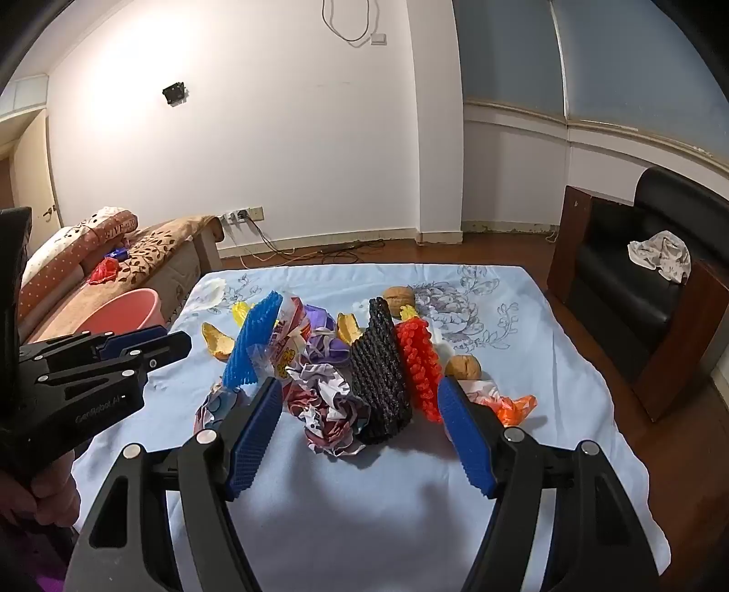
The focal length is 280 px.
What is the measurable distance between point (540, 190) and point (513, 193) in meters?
0.262

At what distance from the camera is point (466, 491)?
0.159 m

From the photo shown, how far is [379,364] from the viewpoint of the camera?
18.1cm

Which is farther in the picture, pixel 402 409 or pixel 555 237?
pixel 555 237

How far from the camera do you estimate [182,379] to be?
10.38 inches

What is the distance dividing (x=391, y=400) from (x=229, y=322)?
27.5 cm

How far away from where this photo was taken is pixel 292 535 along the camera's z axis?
0.139 m

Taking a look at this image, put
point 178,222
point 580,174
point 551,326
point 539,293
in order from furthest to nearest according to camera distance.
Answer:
point 580,174 → point 178,222 → point 539,293 → point 551,326

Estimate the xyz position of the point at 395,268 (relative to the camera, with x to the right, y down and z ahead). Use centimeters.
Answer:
(4.8, -5.9, 40.3)

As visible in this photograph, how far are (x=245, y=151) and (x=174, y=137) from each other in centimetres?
55.7

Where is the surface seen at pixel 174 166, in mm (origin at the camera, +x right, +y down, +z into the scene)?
(-1263, -958, 1392)

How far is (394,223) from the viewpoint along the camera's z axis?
5.780ft

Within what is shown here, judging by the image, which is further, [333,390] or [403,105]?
[403,105]

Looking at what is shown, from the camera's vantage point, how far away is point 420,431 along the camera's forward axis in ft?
0.678

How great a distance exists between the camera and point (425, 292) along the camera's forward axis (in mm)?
362

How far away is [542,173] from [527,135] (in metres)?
0.320

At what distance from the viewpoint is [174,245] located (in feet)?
2.392

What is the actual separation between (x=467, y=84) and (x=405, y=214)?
3.390ft

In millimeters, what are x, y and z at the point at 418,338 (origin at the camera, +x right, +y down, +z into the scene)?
(34, 18, 168)

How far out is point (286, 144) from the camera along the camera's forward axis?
142.9cm

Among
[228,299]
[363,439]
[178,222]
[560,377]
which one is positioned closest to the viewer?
[363,439]

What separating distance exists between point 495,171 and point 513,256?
0.632m
